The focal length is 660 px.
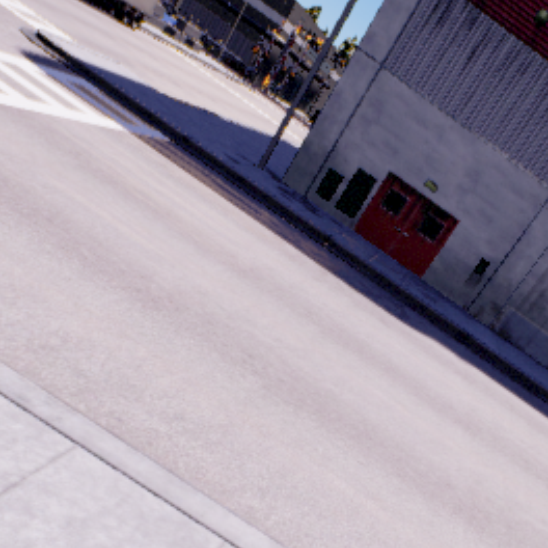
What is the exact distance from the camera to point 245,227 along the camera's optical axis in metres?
16.1

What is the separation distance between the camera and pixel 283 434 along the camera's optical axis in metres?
7.34

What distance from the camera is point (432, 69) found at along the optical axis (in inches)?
922

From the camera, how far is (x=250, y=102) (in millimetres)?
60214

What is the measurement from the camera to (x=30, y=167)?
11.1m

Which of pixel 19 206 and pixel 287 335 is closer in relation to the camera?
pixel 19 206

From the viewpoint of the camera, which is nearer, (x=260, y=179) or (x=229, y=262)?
(x=229, y=262)

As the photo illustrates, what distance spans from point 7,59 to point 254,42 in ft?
244

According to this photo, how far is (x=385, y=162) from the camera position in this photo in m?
24.1

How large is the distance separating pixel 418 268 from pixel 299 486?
18.6 m

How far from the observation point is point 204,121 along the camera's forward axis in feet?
88.1

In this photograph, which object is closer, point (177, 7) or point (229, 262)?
point (229, 262)

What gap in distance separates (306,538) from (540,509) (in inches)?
233

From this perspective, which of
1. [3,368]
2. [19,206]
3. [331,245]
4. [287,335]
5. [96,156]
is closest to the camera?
[3,368]

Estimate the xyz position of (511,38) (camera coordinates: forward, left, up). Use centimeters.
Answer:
(2269, -774, 729)

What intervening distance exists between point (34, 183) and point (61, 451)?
6539 mm

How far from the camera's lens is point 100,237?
9.97 meters

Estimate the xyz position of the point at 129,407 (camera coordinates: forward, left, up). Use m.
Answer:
(6.19, 1.30, -1.26)

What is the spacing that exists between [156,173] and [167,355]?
8689mm

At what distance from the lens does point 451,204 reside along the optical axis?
77.4ft

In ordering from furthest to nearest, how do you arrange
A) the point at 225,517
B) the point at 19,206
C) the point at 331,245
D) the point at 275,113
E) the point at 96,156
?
the point at 275,113
the point at 331,245
the point at 96,156
the point at 19,206
the point at 225,517

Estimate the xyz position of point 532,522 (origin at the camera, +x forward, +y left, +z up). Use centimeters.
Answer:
(905, -387, -369)

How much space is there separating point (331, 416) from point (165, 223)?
5377 millimetres
